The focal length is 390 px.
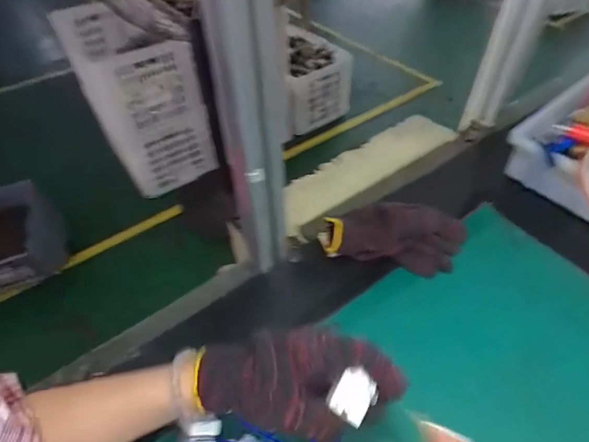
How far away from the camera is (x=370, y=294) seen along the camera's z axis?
48.6cm

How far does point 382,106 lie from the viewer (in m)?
2.07

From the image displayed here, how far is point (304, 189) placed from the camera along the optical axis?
0.66 metres

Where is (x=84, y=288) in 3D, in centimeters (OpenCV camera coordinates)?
(-91.6, 29.3, 170.8)

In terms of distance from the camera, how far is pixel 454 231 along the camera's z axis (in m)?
0.48

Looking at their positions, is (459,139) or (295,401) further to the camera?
(459,139)

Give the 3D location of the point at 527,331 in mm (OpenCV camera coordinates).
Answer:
(285, 135, 469)

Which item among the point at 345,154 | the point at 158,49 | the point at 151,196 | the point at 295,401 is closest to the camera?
the point at 295,401

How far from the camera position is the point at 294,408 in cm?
26.4

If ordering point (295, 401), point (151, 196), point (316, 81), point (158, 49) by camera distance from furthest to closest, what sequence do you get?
point (316, 81), point (151, 196), point (158, 49), point (295, 401)

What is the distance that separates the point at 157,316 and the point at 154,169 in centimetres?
118.6

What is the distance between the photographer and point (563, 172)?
0.53m

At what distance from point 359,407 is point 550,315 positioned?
322 mm

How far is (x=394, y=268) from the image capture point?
1.652 ft

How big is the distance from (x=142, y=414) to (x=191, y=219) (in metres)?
1.37

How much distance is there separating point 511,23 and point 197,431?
2.271 ft

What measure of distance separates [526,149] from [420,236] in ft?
0.75

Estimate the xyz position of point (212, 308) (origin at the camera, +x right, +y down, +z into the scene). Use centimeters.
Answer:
(-10.3, 11.0, 48.6)

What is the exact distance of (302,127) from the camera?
1.96 metres

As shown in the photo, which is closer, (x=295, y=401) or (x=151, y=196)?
(x=295, y=401)

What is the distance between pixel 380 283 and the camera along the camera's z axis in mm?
495

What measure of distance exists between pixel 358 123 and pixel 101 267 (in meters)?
1.38

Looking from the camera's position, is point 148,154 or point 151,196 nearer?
point 148,154
